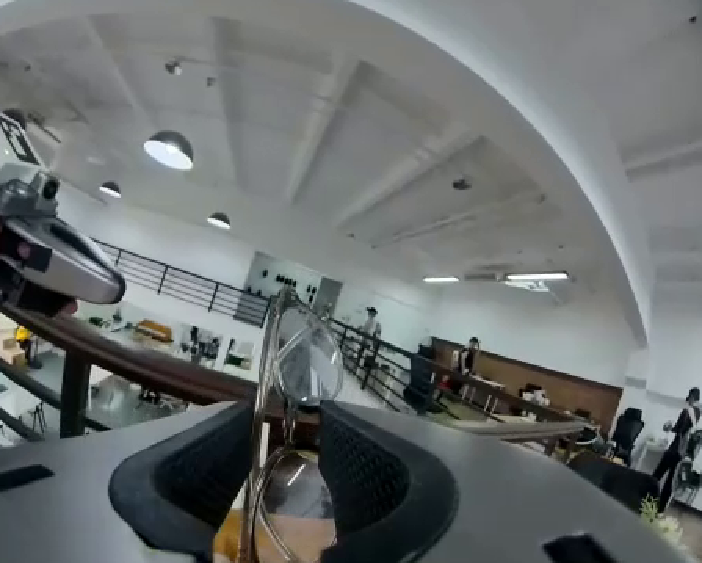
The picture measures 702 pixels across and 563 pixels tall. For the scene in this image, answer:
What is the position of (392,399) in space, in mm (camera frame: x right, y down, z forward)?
(727, 1892, 3695)

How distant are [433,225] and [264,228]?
4332 mm

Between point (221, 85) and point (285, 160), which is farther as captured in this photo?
point (285, 160)

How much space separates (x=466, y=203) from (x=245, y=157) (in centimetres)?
428.4

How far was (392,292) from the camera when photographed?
25.987 feet

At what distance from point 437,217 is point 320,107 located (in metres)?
3.091

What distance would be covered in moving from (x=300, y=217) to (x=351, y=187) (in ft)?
7.608

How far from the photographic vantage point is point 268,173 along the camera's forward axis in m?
4.721

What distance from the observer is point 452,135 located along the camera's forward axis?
2732mm

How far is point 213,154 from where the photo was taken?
4.063 meters

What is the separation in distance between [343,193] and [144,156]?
489.1 cm

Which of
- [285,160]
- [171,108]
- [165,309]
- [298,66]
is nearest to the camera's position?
[298,66]

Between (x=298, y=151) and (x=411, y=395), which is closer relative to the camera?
(x=411, y=395)

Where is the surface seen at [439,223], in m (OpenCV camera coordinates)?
(1.825, -1.162, 4.806)

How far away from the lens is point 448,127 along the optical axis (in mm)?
2724

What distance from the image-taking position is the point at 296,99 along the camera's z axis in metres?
2.737

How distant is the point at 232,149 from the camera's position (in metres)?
3.944

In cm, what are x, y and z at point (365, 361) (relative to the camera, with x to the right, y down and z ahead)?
(33.3, 160.6, 471.9)

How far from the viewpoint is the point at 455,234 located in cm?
503.7

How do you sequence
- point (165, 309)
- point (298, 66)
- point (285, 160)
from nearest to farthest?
point (298, 66) < point (285, 160) < point (165, 309)

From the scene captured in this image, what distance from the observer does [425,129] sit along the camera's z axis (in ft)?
9.402

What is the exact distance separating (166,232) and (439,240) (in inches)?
280.30
